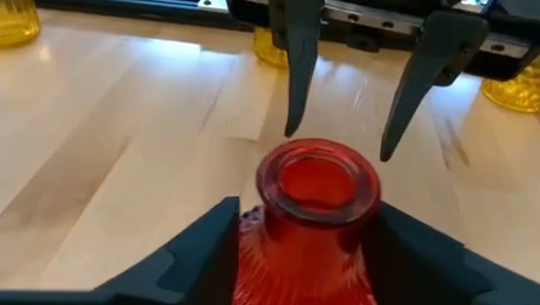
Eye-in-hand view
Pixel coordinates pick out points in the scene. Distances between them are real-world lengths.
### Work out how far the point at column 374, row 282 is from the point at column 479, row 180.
Approximately 226 mm

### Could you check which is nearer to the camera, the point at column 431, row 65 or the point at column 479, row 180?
The point at column 431, row 65

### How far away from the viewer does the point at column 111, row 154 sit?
Approximately 278 mm

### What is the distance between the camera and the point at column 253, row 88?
Approximately 357 mm

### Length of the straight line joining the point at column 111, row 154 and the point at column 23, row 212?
Approximately 66 mm

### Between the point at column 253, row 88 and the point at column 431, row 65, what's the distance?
Approximately 186 mm

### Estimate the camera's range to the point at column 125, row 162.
Approximately 274 mm

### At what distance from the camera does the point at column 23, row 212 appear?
Approximately 236 mm

